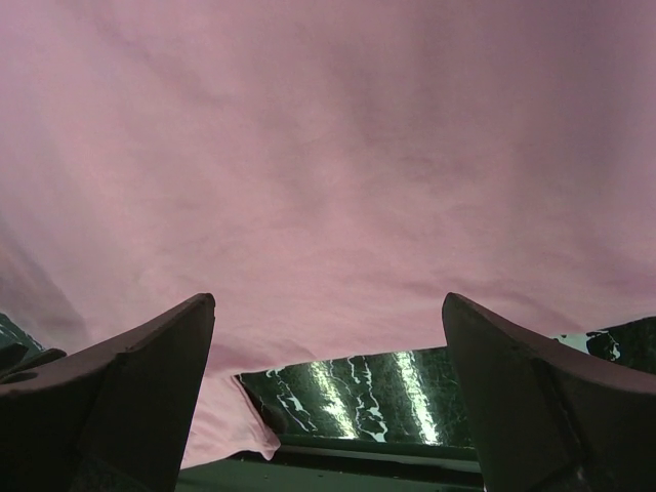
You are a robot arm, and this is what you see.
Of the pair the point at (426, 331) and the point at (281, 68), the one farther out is the point at (426, 331).
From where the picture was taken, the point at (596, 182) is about 17 centimeters away.
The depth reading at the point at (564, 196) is 18 centimeters.
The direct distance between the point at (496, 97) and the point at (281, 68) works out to 10 centimeters.
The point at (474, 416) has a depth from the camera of 12 centimeters.
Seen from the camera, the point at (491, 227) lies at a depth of 20 centimeters.
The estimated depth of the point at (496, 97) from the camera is 17 centimeters.
